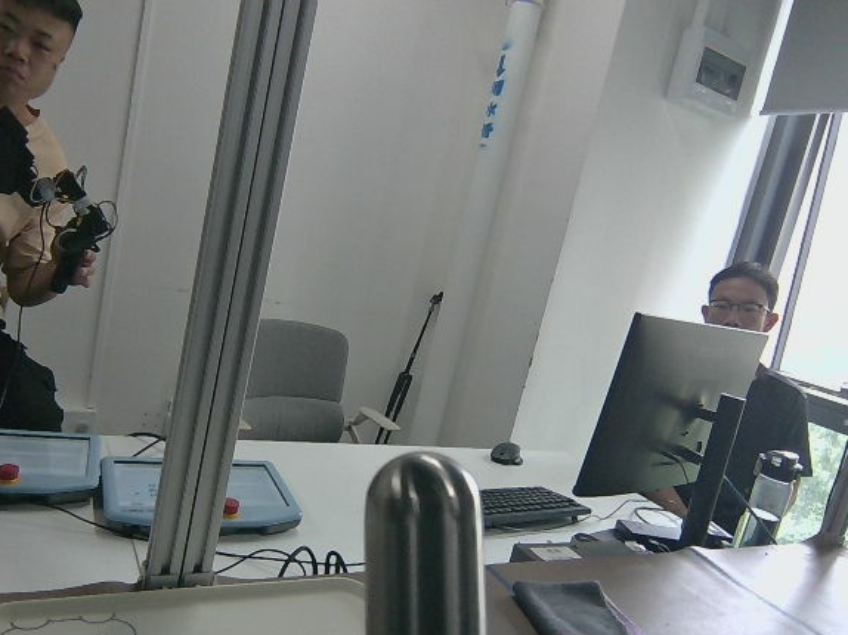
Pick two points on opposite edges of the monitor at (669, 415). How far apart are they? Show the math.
Real span: about 31.5 cm
Edge pixels: (646, 490), (698, 324)
Span in the image = sqrt((698 - 646)^2 + (490 - 324)^2) = 174 px
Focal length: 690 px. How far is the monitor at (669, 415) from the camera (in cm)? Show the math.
Depth = focal length * real span / span in the image = 690 * 31.5 / 174 = 124.9 cm
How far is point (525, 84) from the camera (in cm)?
256.0
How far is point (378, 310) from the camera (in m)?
2.986
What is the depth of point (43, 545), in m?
0.917
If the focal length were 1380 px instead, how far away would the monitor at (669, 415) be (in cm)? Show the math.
Depth = focal length * real span / span in the image = 1380 * 31.5 / 174 = 249.8 cm
